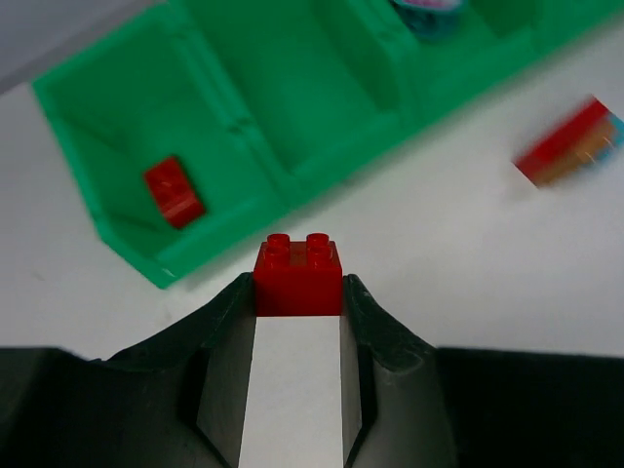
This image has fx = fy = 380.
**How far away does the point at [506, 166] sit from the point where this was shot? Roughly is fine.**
I'd say 31cm.

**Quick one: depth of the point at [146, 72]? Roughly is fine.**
The depth is 32cm.

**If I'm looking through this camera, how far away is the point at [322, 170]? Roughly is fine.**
I'd say 29cm.

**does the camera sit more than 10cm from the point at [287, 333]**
yes

